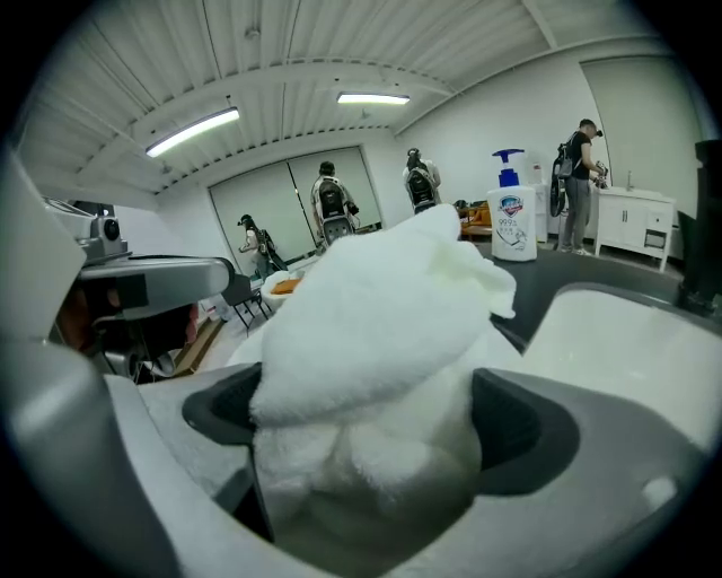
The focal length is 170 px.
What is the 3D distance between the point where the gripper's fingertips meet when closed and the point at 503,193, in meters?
0.294

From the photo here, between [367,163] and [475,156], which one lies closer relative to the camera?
[475,156]

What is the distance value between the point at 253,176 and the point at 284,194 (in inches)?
31.77

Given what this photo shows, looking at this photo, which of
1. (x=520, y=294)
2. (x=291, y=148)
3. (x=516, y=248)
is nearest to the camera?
(x=520, y=294)

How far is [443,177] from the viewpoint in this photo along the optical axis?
3.257 meters

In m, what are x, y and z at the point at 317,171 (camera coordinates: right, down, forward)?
(-1.068, -2.596, 3.419)

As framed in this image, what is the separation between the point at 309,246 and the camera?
3912 mm

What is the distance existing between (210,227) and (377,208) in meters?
3.851

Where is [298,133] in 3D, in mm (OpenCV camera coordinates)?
(-1363, -3120, 2726)

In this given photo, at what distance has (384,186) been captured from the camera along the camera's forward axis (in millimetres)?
3919

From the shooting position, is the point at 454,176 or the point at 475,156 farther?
the point at 454,176

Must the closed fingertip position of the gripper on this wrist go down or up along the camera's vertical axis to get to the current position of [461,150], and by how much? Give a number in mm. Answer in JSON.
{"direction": "up", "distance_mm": 2685}

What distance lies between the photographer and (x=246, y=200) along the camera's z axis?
119.03 inches

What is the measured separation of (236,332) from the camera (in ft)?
7.739

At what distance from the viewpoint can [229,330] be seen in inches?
98.85

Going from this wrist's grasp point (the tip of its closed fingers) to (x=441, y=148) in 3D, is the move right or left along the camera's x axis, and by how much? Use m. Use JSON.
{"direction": "right", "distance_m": 1.655}

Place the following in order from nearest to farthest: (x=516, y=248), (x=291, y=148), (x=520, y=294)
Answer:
(x=520, y=294) < (x=516, y=248) < (x=291, y=148)

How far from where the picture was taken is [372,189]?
155.00 inches

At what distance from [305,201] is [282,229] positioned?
818mm

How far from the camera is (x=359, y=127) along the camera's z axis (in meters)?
3.184

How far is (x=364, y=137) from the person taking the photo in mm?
3387

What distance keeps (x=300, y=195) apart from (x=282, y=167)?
2.493 feet

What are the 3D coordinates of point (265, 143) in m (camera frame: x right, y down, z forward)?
(-2.017, -2.881, 2.623)

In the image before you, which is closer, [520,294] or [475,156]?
[520,294]

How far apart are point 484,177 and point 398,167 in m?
2.214

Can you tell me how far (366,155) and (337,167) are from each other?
750 millimetres

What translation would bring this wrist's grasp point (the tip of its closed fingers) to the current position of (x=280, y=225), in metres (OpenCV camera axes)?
(-1.871, -1.387, 3.386)
